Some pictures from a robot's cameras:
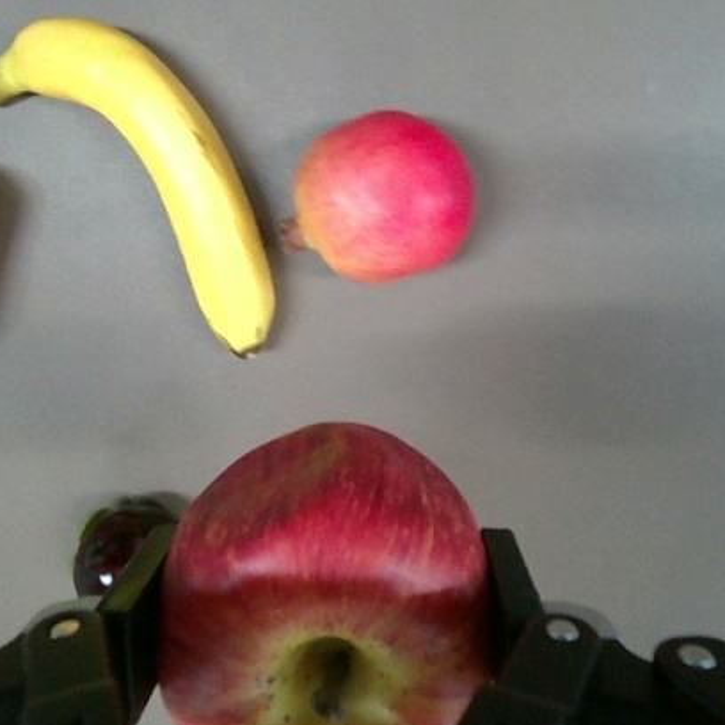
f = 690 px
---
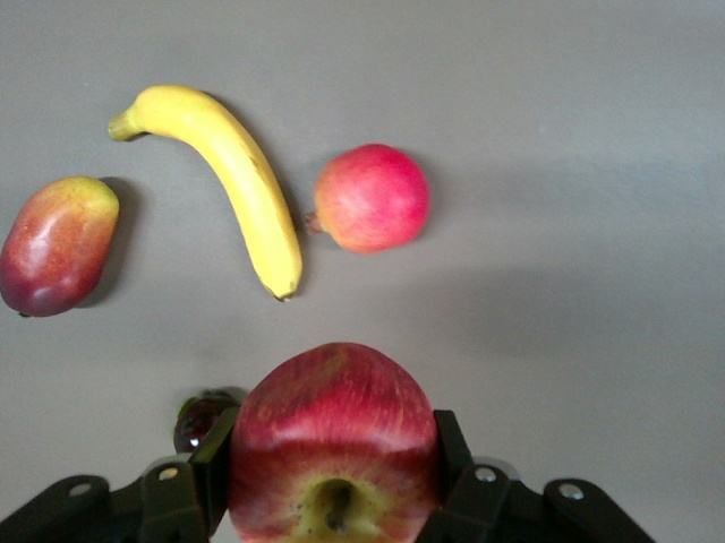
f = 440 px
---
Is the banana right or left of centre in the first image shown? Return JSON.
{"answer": "left"}
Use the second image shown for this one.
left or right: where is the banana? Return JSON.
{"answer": "left"}
